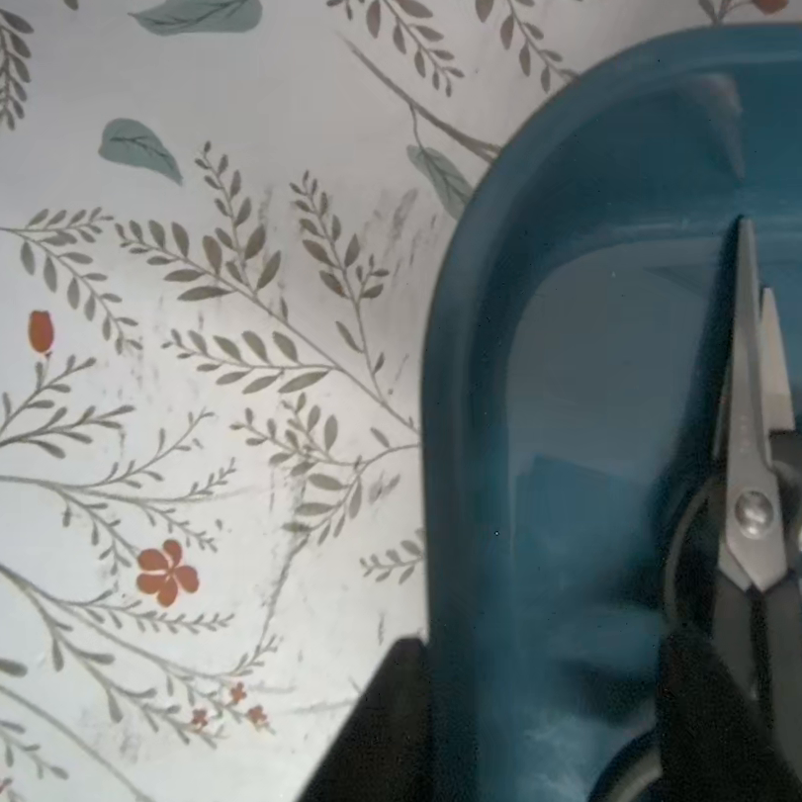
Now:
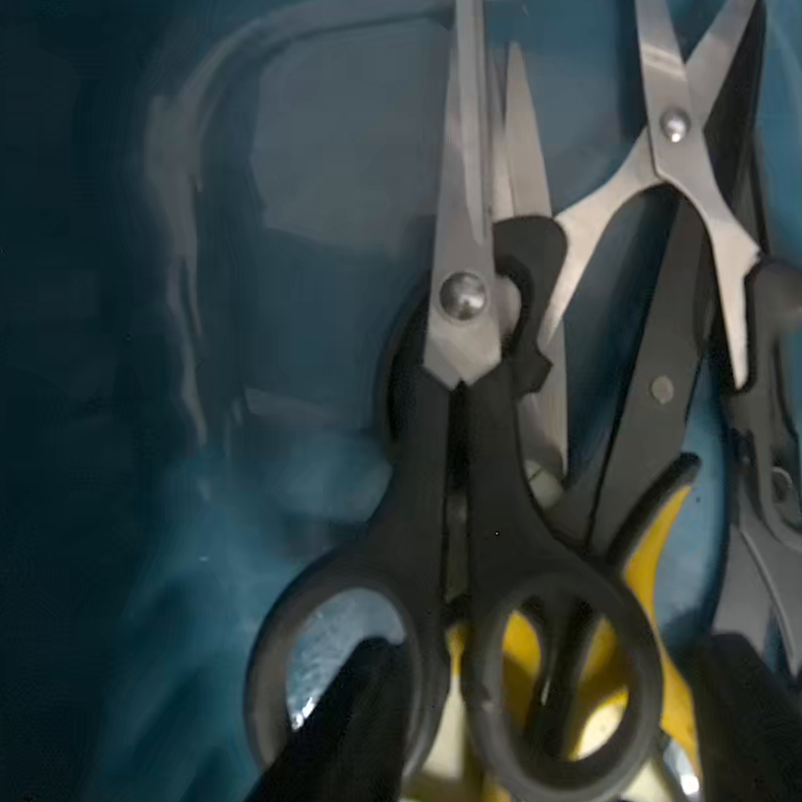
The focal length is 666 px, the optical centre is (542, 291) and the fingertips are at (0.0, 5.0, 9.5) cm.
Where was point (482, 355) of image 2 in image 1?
[771, 564]
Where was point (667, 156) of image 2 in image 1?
out of view
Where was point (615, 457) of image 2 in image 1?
out of view
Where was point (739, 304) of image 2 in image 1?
out of view
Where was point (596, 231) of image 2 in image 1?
out of view
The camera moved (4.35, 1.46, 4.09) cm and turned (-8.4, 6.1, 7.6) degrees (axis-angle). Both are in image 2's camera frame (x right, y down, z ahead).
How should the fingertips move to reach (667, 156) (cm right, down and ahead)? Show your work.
Match in image 1: out of view, so can't triangulate
Depth by eye ≈ 12.5 cm
Right of the camera = (x − centre x) × depth ÷ focal length = (667 − 542) × 12.5 ÷ 666 = 2.3 cm
Down from the camera = (y − centre y) × depth ÷ focal length = (156 − 291) × 12.5 ÷ 666 = -2.5 cm
Offset = (right, down, depth) − fingertips = (2.3, -2.5, 12.5) − (0.0, 5.0, 9.5) = (2.3, -7.5, 3.0) cm
If I closed now, would that point be between the fingertips? no
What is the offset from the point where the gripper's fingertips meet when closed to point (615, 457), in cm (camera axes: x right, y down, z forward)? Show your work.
Match in image 1: out of view, so can't triangulate
Depth by eye ≈ 12.1 cm
Right of the camera ≈ 1.3 cm
Down from the camera ≈ 2.8 cm
Offset = (right, down, depth) − fingertips = (1.3, 2.8, 12.1) − (0.0, 5.0, 9.5) = (1.3, -2.2, 2.6) cm
If I closed now, would that point be between the fingertips? no
